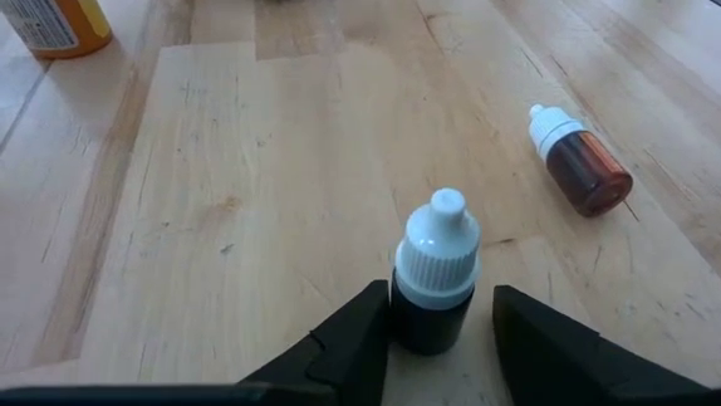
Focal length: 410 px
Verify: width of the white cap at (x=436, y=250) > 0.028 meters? no
